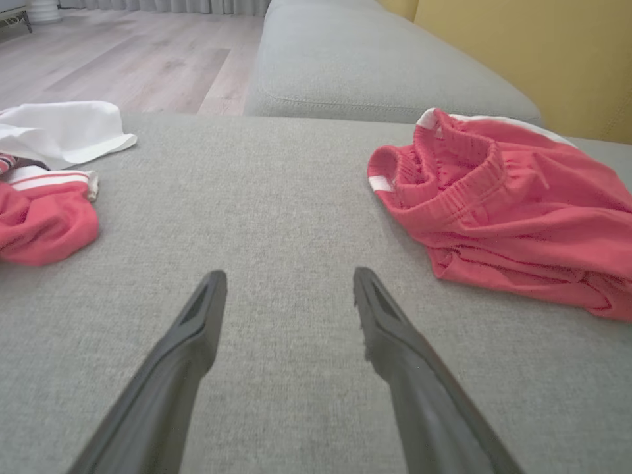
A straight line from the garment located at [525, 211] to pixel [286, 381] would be 16cm long.
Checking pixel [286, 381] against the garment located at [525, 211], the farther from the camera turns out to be the garment located at [525, 211].
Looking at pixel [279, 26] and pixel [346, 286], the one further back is pixel [279, 26].
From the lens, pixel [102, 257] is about 19cm away.
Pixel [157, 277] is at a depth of 18cm.
